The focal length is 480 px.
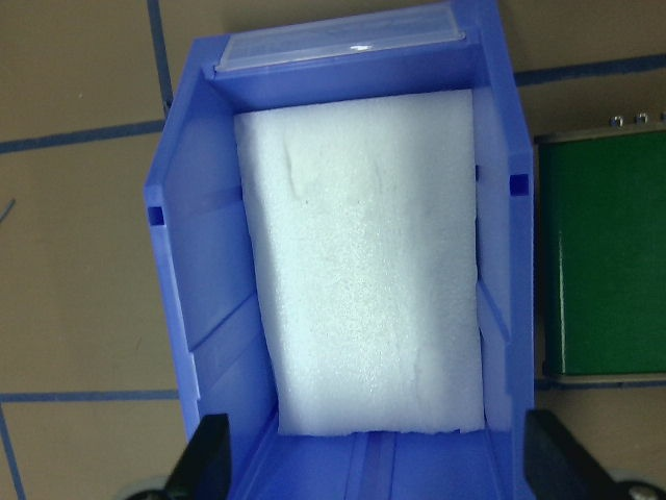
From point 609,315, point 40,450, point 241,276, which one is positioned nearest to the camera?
point 609,315

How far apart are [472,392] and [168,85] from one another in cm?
34.1

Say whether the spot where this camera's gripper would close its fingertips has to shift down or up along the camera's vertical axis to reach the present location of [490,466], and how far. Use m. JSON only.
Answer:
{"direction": "down", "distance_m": 0.095}

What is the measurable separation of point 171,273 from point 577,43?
12.33 inches

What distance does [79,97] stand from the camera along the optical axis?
1.320ft

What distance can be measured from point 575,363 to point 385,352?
0.434 ft

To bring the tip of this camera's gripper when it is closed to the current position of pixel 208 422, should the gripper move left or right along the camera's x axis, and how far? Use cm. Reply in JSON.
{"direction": "left", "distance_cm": 4.9}

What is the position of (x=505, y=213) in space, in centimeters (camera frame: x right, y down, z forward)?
(8.6, -2.0, 24.5)

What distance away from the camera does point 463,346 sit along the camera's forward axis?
0.36 metres

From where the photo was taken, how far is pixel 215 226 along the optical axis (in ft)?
1.07

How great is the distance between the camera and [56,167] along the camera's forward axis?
0.42m

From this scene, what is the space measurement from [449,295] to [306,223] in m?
0.12

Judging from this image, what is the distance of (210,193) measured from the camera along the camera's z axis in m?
0.32

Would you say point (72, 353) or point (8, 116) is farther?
point (72, 353)

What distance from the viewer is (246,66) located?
1.023 ft

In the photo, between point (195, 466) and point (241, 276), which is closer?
point (195, 466)

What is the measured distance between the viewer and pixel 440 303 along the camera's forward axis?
36.0 cm

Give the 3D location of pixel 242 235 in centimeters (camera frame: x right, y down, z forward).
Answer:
(-7.1, -1.2, 36.6)

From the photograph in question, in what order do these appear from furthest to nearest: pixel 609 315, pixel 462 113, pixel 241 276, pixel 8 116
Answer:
pixel 8 116 > pixel 241 276 > pixel 462 113 > pixel 609 315

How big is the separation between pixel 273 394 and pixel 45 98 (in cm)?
31.5

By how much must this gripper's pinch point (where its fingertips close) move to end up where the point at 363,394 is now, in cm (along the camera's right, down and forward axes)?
(1.0, 5.5, 22.3)

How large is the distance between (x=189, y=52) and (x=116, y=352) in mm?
281

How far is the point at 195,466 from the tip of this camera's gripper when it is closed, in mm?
64

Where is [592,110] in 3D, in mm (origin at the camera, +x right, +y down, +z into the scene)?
(184, -101, 345)

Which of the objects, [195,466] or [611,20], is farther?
[611,20]

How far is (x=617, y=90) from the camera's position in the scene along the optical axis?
34.0 cm

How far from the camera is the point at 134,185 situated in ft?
1.35
